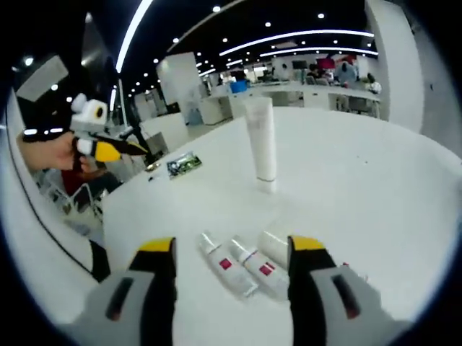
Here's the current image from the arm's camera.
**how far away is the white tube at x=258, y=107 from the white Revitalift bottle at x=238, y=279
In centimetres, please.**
Around 24.2cm.

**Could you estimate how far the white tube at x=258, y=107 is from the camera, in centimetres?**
About 21.9cm from the camera.

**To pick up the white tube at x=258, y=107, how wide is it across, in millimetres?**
Maybe 43mm.

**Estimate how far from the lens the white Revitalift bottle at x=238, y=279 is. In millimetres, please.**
The depth is 148mm.

